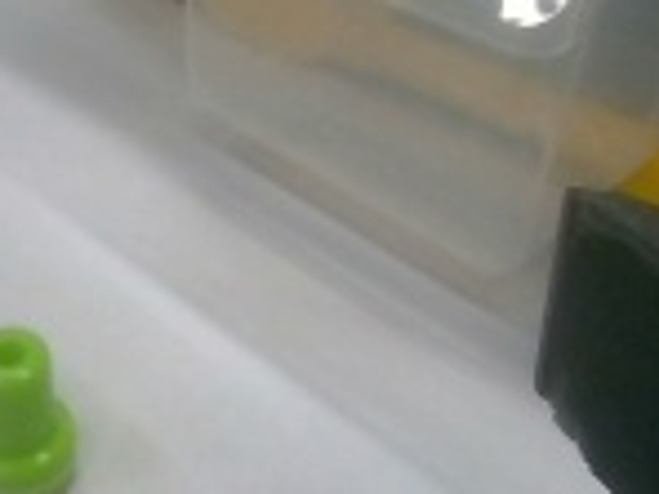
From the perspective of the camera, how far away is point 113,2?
393mm

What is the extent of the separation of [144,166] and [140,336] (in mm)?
75

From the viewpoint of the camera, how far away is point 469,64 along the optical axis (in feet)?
0.732

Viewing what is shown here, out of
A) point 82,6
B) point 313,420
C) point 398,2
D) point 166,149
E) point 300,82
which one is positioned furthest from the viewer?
point 82,6

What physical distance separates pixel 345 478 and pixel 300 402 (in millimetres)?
23

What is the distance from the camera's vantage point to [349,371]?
255mm

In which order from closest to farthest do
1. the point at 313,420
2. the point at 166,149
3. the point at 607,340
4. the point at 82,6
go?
the point at 607,340
the point at 313,420
the point at 166,149
the point at 82,6

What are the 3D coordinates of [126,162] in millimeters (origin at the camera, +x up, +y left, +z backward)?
(27, 66, -310)

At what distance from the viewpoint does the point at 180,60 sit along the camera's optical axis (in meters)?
0.363

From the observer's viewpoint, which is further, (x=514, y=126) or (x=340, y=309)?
(x=340, y=309)

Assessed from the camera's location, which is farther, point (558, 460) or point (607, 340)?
point (558, 460)

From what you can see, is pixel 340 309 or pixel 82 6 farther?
pixel 82 6

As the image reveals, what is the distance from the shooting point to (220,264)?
0.278 m

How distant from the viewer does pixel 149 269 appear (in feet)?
0.892

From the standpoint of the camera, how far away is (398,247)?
0.968ft

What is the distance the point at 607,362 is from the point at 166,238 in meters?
0.200

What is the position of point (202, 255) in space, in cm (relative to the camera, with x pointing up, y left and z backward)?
(-0.3, 3.7, -28.0)

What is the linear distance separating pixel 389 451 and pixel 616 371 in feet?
0.484

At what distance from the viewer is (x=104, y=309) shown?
0.257 m

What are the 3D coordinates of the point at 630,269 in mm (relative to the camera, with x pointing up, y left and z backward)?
(-2, -25, -93)

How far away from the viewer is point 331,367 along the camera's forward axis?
0.836 ft

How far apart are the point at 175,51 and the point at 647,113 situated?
0.571 feet
